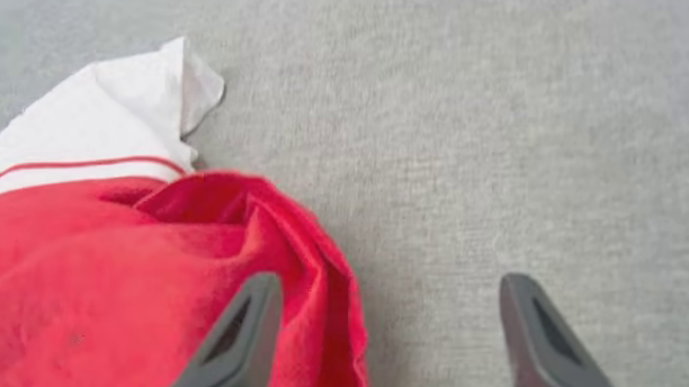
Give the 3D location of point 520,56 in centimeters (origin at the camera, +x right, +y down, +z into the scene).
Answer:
(7.1, -5.5, 22.3)

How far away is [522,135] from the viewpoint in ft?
0.66

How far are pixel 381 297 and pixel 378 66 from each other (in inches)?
4.34

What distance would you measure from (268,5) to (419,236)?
17.8cm

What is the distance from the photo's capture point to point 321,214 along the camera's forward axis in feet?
0.70

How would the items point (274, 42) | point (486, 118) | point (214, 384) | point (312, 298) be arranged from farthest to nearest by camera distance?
point (274, 42) → point (486, 118) → point (312, 298) → point (214, 384)

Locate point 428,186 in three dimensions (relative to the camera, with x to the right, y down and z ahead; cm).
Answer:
(3.1, -0.3, 20.4)

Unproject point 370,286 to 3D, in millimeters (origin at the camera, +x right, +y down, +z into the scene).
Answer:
(9, 32, 191)

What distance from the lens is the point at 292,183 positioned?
22.9 cm

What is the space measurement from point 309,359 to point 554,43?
0.533ft

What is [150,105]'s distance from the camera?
25.0cm

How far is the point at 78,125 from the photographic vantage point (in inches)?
9.40

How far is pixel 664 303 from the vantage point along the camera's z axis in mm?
154

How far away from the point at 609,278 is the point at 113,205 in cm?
16.5

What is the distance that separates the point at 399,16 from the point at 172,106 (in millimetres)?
111

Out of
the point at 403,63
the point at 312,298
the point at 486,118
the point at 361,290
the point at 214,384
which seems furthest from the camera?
the point at 403,63

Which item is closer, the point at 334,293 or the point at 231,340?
the point at 231,340

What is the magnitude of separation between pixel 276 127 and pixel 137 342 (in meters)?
0.13

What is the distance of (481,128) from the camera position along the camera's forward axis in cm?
21.0

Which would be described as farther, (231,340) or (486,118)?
(486,118)

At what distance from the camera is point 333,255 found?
6.12 inches

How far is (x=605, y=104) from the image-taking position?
0.647ft

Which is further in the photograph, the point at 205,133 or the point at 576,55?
the point at 205,133
